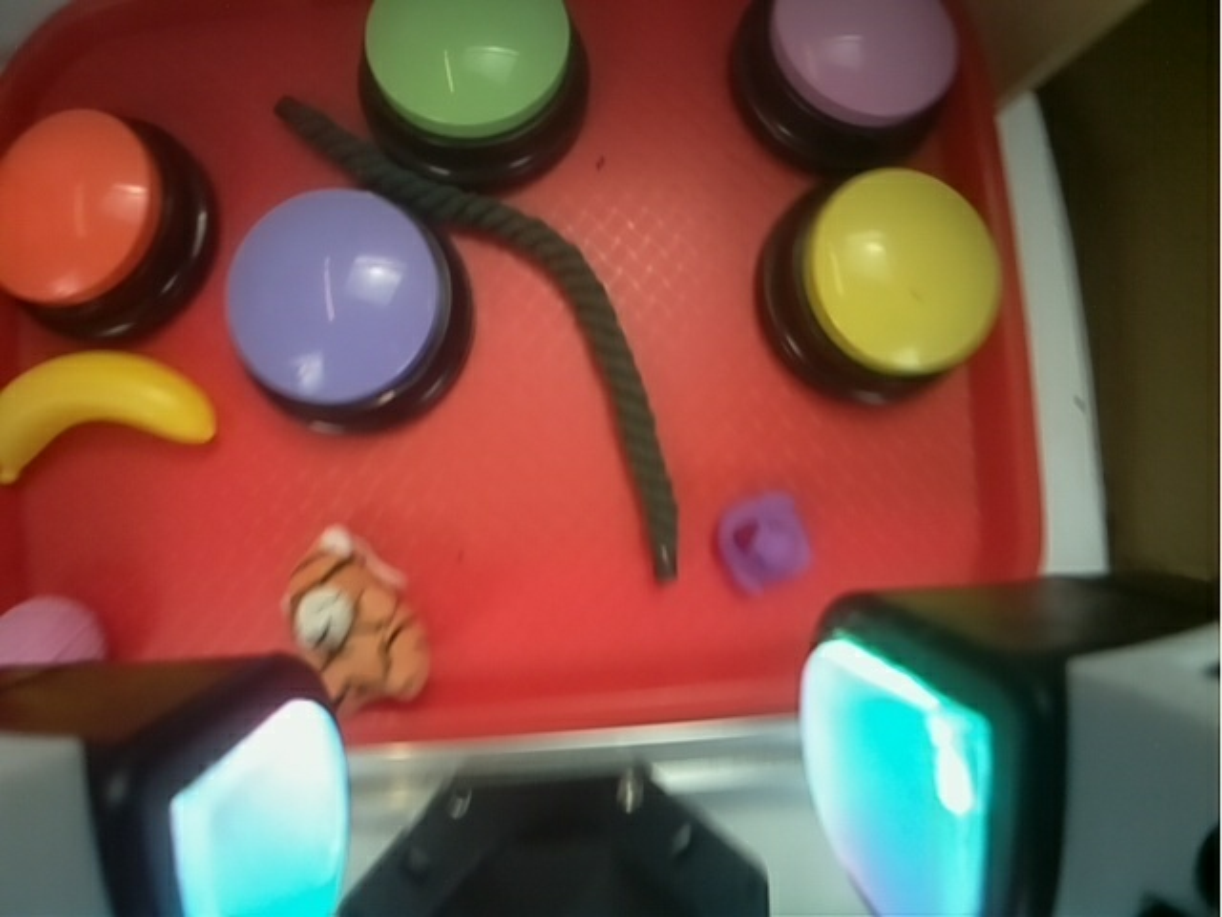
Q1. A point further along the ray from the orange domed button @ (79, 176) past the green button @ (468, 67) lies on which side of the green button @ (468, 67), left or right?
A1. Right

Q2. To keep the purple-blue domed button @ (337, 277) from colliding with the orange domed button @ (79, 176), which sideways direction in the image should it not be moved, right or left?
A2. Left

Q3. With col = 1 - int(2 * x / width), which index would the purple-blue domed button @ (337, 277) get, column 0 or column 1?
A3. Column 1

